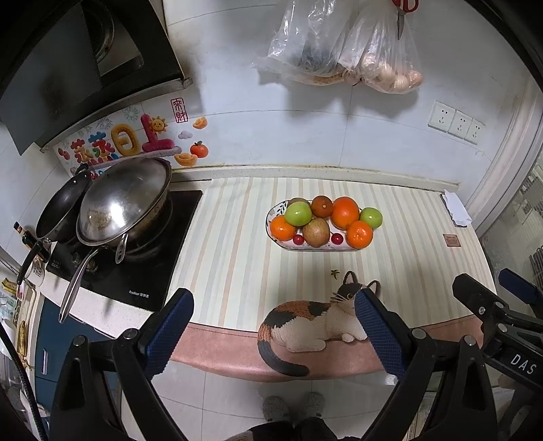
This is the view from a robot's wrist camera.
I'd like the distance from the camera to the lidded steel wok at (126, 200). (Unit: cm) 39.3 centimetres
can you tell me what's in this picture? it's a kitchen counter seen from above, with a bowl of fruit in the middle, a cat design near the front edge, pans on a black cooktop to the left, and black gripper parts at the edges.
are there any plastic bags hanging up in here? yes, there are clear plastic bags hanging on the wall.
What's the depth of the cooktop at (136, 271) in this frame (cm)? 46.8 centimetres
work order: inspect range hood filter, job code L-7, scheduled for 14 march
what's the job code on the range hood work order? the job code is L-7.
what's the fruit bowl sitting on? it's on a counter with a striped, light-coloured covering.
